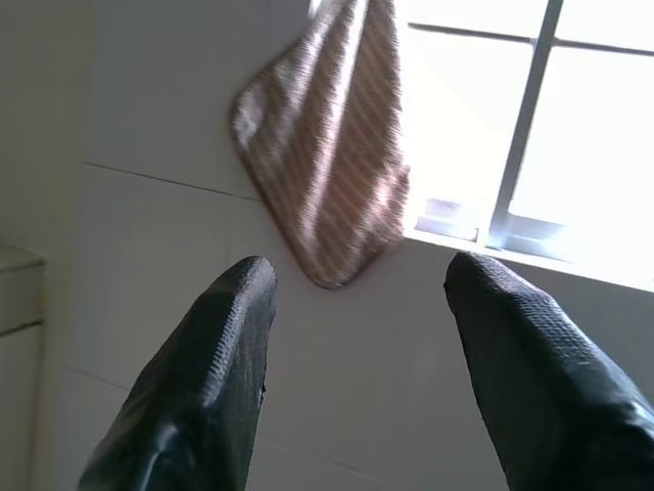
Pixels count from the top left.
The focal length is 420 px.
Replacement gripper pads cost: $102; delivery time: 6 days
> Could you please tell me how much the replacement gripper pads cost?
The replacement gripper pads cost $102.
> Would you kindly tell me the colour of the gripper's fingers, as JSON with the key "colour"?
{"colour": "black"}
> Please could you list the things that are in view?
A striped cloth, a window, a tiled wall, two gripper fingers and part of a pale object at the left edge are in view.
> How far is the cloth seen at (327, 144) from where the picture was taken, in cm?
39.4 cm
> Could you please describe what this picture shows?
A brown striped cloth hangs against a pale tiled wall beside a bright window, with two dark gripper fingers in the foreground.
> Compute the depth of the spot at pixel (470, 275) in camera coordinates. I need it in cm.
8.8 cm
